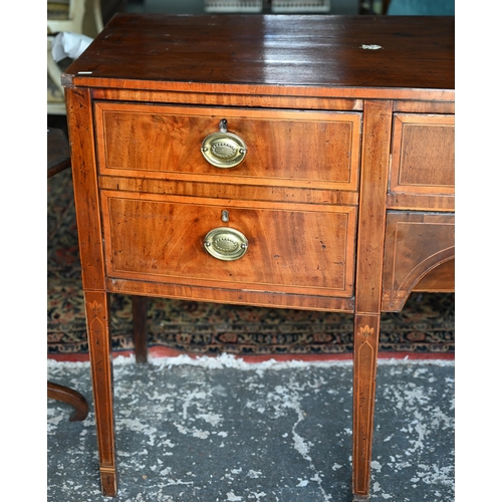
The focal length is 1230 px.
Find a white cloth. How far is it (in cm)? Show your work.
Position in the image: (69, 45)
Opposite edges: (51, 51), (91, 38)
Size in pixels = sqrt((91 - 51)^2 + (51 - 38)^2) = 42 px
Actual size: about 12.5 cm
Distance = focal length * actual size / size in pixels = 1230 * 12.5 / 42 = 366.1 cm
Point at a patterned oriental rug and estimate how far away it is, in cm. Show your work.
Position in the image: (222, 320)
Opposite edges: (47, 284), (451, 350)
Size in pixels = sqrt((451 - 47)^2 + (350 - 284)^2) = 409 px
Actual size: about 104.3 cm
Distance = focal length * actual size / size in pixels = 1230 * 104.3 / 409 = 313.7 cm
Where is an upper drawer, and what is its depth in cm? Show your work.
Position in the image: (258, 133)
Opposite edges: (97, 137), (358, 153)
Size in pixels = sqrt((358 - 97)^2 + (153 - 137)^2) = 261 px
Actual size: about 47.6 cm
Distance = focal length * actual size / size in pixels = 1230 * 47.6 / 261 = 224.3 cm
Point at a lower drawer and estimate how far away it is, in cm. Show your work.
Position in the image: (234, 245)
Opposite edges: (105, 233), (352, 255)
Size in pixels = sqrt((352 - 105)^2 + (255 - 233)^2) = 248 px
Actual size: about 46.8 cm
Distance = focal length * actual size / size in pixels = 1230 * 46.8 / 248 = 232.1 cm
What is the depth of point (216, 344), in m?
3.06
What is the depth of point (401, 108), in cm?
217.7
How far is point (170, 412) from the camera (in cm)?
280.9
